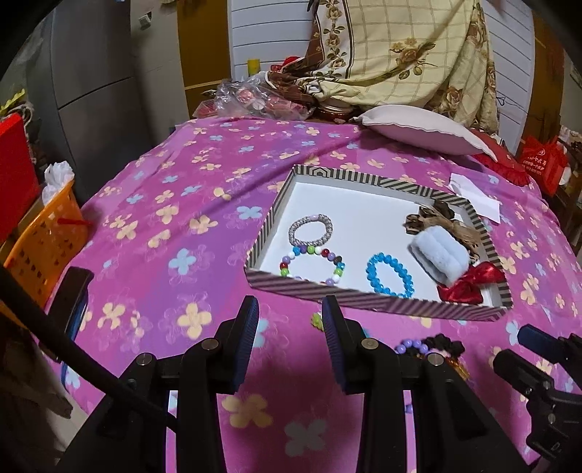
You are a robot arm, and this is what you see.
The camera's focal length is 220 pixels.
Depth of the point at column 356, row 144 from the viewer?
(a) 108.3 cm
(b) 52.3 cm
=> b
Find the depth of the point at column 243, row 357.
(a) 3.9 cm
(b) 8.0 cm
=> b
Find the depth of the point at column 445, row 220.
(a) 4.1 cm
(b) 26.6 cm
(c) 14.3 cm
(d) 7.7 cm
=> b
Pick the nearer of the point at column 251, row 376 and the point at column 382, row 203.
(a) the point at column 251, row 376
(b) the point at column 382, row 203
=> a
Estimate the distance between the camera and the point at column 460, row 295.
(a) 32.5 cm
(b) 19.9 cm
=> b
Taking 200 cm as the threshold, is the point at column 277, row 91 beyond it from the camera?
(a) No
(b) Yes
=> a
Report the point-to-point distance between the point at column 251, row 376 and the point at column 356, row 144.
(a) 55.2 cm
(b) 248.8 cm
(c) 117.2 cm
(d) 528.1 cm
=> a
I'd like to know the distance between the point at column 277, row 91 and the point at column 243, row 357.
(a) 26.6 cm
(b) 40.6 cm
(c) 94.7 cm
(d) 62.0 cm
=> c
